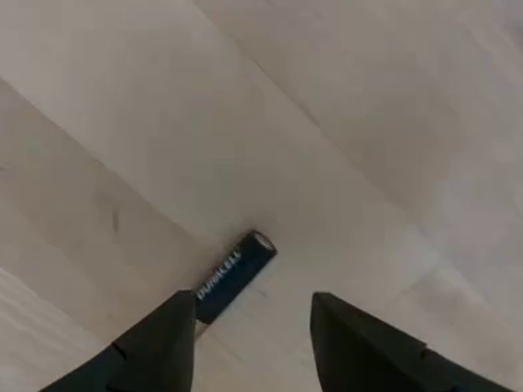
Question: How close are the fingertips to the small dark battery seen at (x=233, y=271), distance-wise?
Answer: 0.02 metres

